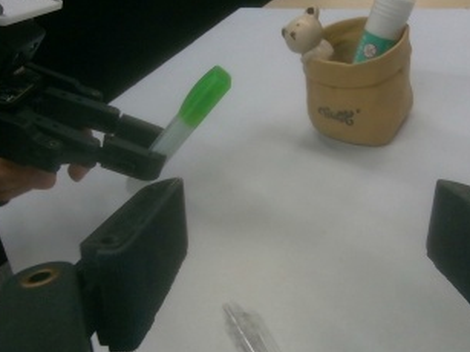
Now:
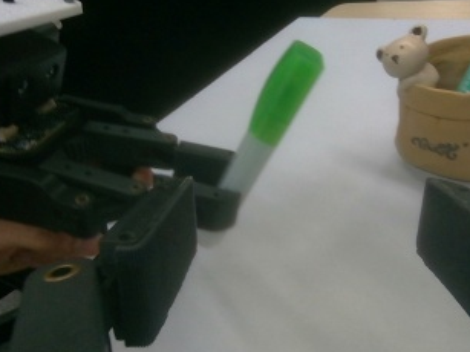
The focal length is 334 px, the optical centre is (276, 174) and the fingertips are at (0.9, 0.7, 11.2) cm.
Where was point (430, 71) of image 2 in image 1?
[325, 46]
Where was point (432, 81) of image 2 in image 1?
[326, 55]
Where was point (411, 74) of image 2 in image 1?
[309, 49]
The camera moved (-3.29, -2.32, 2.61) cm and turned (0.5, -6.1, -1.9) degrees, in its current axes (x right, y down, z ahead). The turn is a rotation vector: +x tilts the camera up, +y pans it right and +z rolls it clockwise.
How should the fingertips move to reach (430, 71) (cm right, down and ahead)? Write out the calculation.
Match in image 1: (325, 46)
Lens distortion: small
Without the rotation = (325, 46) rotated by (-0.5, 6.1, 1.9) degrees = (366, 49)
Parallax in x = 366 - 430 = -64 px
Pixels from centre = 366 - 276 = 90 px
Depth = (focal length · move right - pixels from centre · move ahead) / parallax = (334 · (-3.29) - 90 · 2.61) / (-64) = (-1098.86 - 234.9) / (-64) = -1333.76 / (-64) = 20.8 cm
Right of the camera = (x - centre x) · depth / focal length = (430 - 276) · 20.8 / 334 = 9.6 cm
Down from the camera = (y - centre y) · depth / focal length = (71 - 174) · 20.8 / 334 = -6.4 cm
From the fingertips = (right, down, depth) - fingertips = (9.6, -6.4, 20.8) - (0.9, 0.7, 11.2) = (8.7, -7.1, 9.6) cm
Would the fingertips close on that exact spot? no
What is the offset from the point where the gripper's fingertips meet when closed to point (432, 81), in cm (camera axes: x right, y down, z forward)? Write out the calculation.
Match in image 1: (326, 55)
Lens distortion: small
Without the rotation = (326, 55) rotated by (-0.5, 6.1, 1.9) degrees = (367, 58)
Parallax in x = 367 - 432 = -65 px
Pixels from centre = 367 - 276 = 91 px
Depth = (focal length · move right - pixels from centre · move ahead) / parallax = (334 · (-3.29) - 91 · 2.61) / (-65) = (-1098.86 - 237.51) / (-65) = -1336.37 / (-65) = 20.6 cm
Right of the camera = (x - centre x) · depth / focal length = (432 - 276) · 20.6 / 334 = 9.6 cm
Down from the camera = (y - centre y) · depth / focal length = (81 - 174) · 20.6 / 334 = -5.7 cm
From the fingertips = (right, down, depth) - fingertips = (9.6, -5.7, 20.6) - (0.9, 0.7, 11.2) = (8.7, -6.4, 9.4) cm
Would the fingertips close on that exact spot? no
